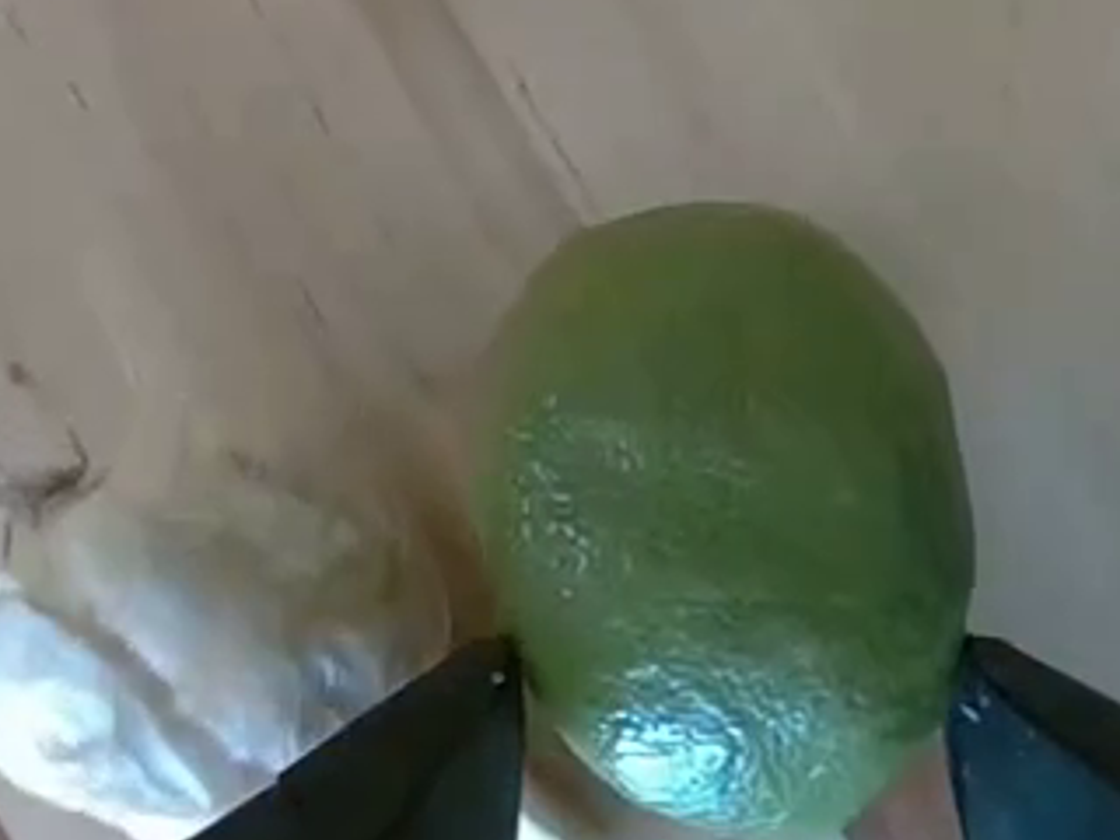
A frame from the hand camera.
Q: Should a rope on the garlic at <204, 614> be pulled leftwards to centre it in the frame?
[A] yes [B] no
A: B
Q: Drawing a vertical line through the green fruit at <726, 509>, how many of the garlic and the green fruit at <726, 509> lie strictly to its right in the picture: one or none?
[A] none [B] one
A: A
